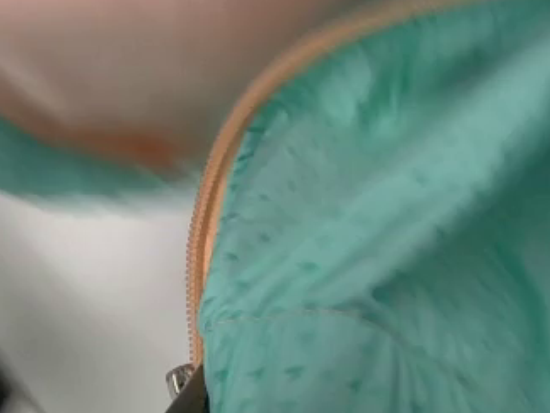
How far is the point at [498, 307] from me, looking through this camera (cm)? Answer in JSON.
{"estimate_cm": 19.3}
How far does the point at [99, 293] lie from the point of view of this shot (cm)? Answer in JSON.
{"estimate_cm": 34.9}
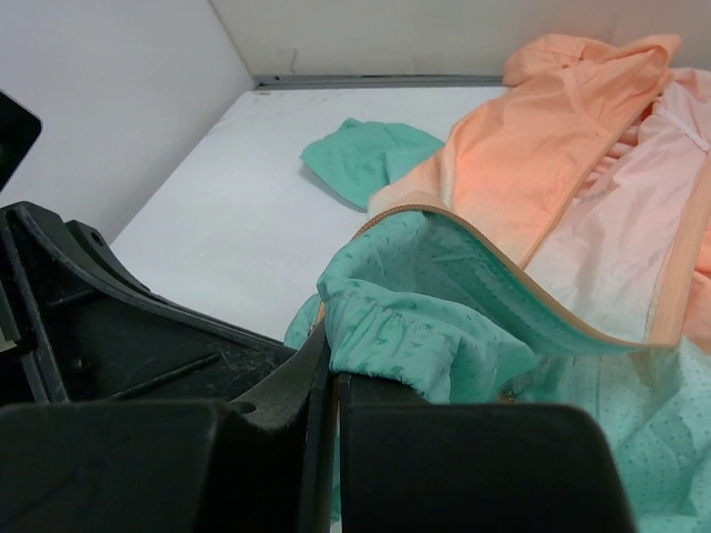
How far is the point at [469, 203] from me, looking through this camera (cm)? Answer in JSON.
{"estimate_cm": 44.0}
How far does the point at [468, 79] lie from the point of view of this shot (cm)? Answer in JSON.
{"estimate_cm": 63.5}
